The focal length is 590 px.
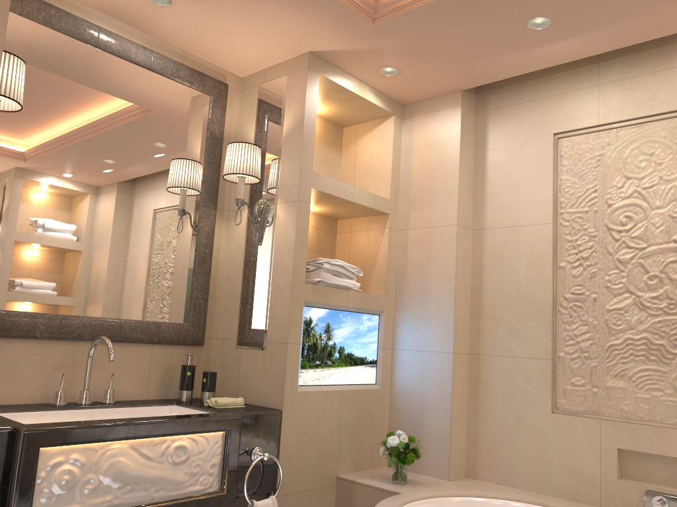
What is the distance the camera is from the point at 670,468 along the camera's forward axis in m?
2.35

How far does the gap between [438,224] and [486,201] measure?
28cm

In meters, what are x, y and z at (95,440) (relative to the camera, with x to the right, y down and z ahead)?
(-0.77, 0.59, 1.85)

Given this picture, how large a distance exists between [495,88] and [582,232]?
36.1 inches

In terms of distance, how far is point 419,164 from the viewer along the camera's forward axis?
10.4 feet

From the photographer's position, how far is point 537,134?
291 cm

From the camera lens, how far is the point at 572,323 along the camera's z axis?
268 centimetres

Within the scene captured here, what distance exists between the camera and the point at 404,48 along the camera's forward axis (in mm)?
2671

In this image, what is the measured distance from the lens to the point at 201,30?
2.62m

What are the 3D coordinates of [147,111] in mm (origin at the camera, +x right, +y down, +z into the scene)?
(-857, -640, 2633)

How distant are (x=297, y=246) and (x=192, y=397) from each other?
2.66 ft

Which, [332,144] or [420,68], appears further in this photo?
[332,144]

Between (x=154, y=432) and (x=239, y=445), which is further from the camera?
(x=239, y=445)

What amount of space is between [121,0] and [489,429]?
253 cm

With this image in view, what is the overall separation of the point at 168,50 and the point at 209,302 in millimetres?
1206

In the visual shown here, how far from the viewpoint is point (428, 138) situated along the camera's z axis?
316cm

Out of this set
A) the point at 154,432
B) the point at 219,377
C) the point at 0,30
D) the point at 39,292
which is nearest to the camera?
the point at 0,30

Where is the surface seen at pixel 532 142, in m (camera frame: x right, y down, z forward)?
(0.96, -0.55, 2.91)

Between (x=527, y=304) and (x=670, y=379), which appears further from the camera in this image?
(x=527, y=304)

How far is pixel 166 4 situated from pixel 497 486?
259 centimetres

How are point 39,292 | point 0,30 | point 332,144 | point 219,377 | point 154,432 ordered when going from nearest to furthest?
point 0,30 < point 154,432 < point 39,292 < point 219,377 < point 332,144

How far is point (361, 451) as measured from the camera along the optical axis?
2.88 meters

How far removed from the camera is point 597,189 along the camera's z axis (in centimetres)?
269
